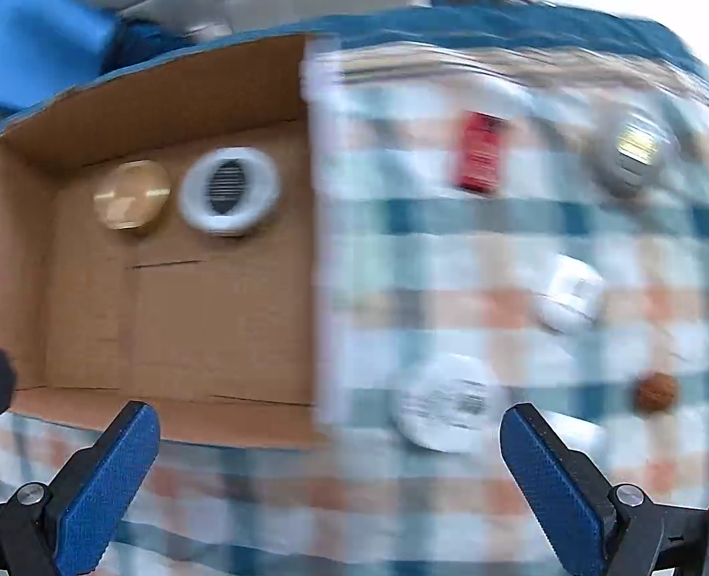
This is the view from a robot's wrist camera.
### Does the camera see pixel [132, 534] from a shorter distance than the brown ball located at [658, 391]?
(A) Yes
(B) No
B

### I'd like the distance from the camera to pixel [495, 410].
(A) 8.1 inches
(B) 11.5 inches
B

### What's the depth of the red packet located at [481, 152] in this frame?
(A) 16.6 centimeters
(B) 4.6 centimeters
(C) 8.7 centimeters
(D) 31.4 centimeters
D

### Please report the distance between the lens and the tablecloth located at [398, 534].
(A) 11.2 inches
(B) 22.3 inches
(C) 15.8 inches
A

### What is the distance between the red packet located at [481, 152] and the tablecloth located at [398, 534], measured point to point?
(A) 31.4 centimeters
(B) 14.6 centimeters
A

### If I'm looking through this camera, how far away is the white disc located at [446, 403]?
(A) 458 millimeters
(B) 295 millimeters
B

